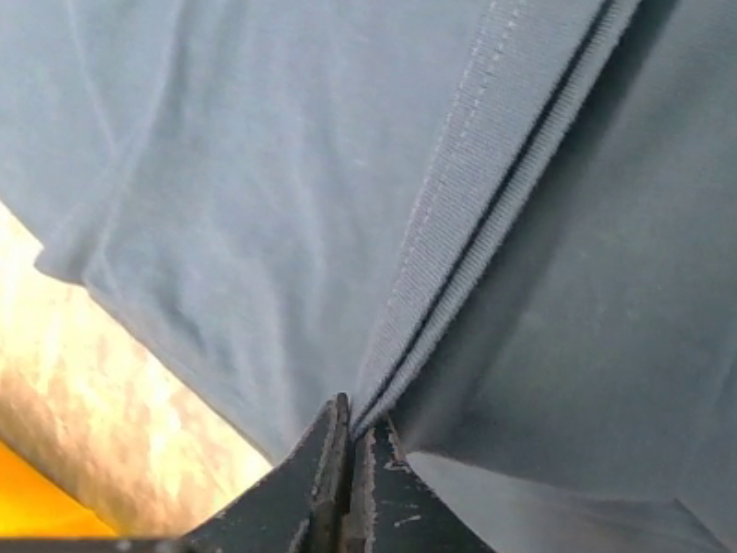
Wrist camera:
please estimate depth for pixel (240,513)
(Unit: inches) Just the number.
3

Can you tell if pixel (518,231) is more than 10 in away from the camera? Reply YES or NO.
NO.

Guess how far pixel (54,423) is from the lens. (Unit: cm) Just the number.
33

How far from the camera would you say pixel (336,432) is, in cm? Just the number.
12

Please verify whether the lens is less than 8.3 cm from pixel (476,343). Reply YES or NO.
NO.

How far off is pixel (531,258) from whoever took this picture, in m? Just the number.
0.17

